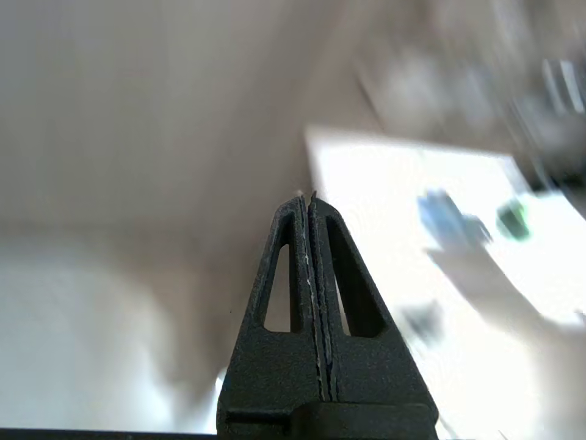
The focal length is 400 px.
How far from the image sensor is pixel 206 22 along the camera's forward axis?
0.508m

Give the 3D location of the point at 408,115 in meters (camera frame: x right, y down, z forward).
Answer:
(0.169, -0.154, 0.597)

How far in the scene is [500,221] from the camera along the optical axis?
58.5 cm

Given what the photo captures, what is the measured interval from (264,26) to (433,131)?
29.5 centimetres

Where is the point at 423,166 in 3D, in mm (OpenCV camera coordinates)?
(184, -75, 571)

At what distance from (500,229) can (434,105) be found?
21.2 centimetres

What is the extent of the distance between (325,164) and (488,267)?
255mm

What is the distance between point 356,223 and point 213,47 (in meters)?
0.317

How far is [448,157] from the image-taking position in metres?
0.601

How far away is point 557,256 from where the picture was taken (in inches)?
23.54

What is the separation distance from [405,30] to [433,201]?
0.820ft

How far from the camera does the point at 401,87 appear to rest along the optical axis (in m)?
0.597

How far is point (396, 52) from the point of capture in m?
0.582

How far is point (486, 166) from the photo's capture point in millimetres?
639

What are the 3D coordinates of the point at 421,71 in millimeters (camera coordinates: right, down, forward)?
(191, -223, 604)

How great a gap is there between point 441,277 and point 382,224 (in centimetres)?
9.6

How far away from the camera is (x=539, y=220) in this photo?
24.58 inches

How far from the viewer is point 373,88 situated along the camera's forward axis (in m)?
0.586
